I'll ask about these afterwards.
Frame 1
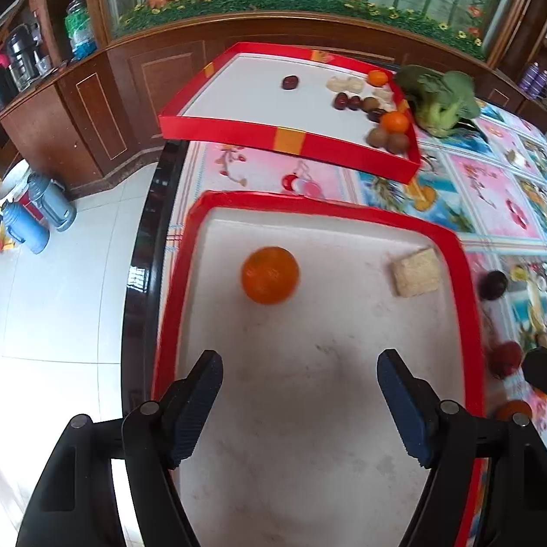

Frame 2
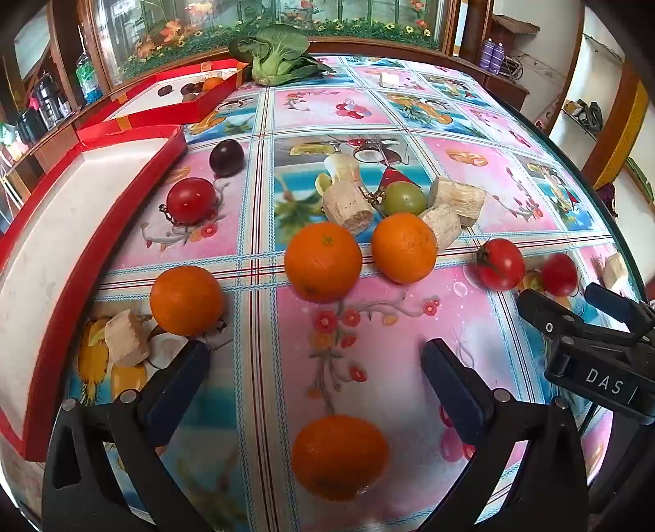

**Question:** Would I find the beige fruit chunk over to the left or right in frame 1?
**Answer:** Right

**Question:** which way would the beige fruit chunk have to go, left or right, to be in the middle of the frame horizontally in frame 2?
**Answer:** Right

